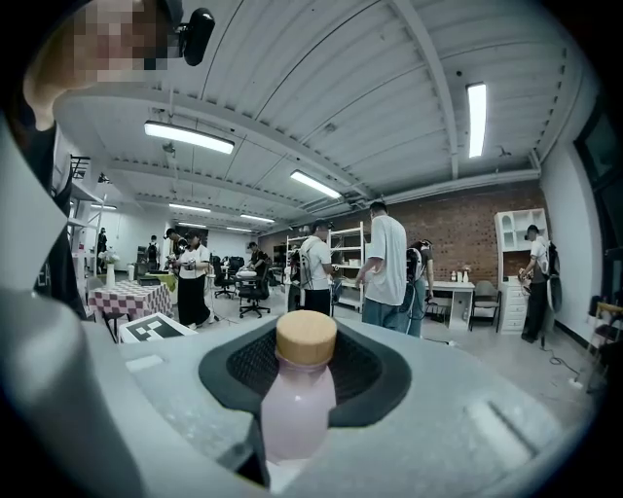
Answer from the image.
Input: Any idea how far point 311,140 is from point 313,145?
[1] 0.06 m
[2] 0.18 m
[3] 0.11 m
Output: 3
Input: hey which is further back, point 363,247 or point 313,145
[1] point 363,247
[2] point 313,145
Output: 1
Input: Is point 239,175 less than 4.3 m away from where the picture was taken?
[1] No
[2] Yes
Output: 2
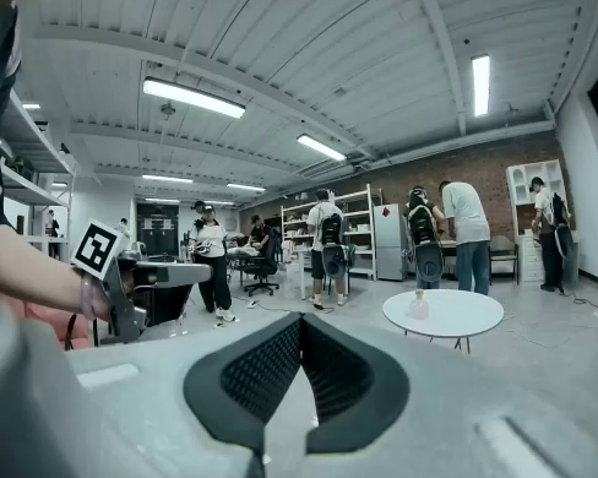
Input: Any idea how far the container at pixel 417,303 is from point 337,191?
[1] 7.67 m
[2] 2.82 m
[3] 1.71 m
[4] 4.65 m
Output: 4
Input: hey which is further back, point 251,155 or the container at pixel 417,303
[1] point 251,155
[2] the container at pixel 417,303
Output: 1
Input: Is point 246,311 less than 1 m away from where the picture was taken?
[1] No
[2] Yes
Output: 1
